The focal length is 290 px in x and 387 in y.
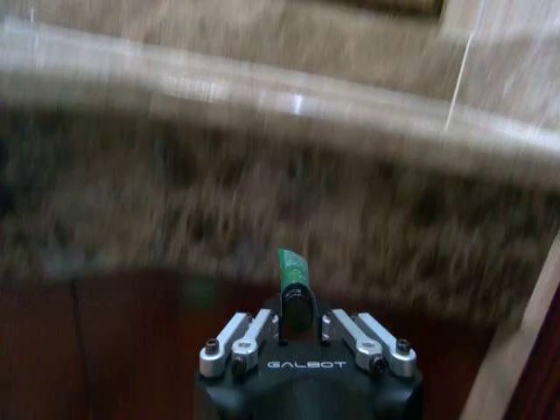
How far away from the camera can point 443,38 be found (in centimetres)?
60.2

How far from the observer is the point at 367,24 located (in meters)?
0.603
